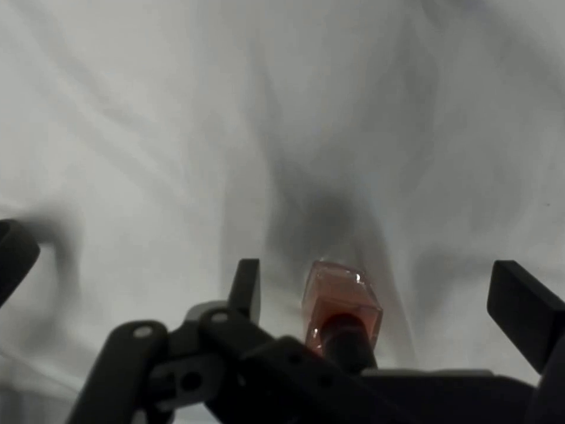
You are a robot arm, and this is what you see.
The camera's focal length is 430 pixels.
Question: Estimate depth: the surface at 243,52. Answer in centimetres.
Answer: approx. 18.8 centimetres

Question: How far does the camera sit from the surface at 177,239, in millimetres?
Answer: approx. 206 millimetres

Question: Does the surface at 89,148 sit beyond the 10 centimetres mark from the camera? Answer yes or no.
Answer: yes

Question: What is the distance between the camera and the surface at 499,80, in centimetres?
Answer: approx. 18.6 centimetres

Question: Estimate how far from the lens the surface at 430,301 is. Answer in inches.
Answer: approx. 8.2 inches

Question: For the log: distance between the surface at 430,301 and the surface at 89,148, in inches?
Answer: approx. 6.9 inches

